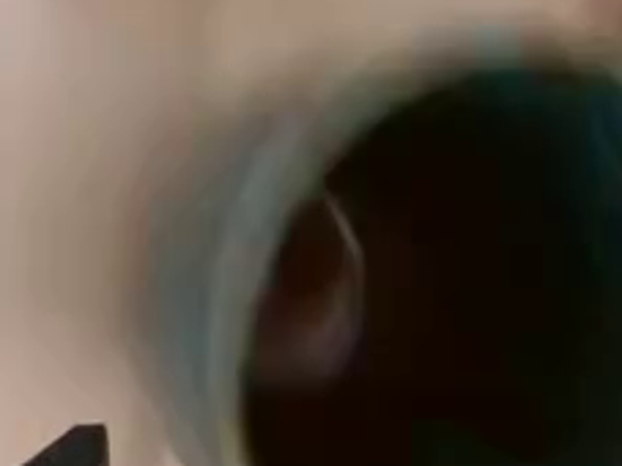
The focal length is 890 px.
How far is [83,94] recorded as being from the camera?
0.728 feet

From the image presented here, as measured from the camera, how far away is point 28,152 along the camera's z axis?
216 millimetres

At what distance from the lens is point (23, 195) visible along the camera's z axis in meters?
0.22

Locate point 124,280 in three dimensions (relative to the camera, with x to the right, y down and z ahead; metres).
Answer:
(-0.049, 0.013, 0.227)

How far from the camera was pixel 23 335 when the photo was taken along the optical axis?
21.7cm

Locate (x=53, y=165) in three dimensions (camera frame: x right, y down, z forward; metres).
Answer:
(-0.065, -0.017, 0.219)

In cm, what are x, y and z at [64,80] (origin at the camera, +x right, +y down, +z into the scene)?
(-6.2, -3.8, 22.0)

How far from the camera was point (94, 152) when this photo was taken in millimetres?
223

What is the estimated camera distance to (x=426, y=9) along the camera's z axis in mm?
260

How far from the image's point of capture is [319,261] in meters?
0.24

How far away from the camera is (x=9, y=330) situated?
0.707 feet

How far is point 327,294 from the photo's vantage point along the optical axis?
0.24 m
